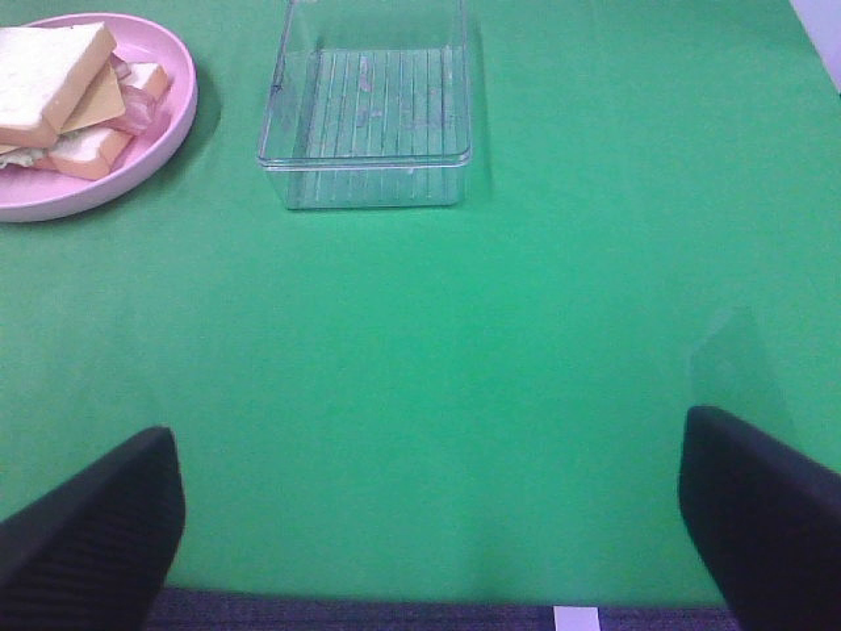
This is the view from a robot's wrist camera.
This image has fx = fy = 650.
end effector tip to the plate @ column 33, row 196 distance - 0.428m
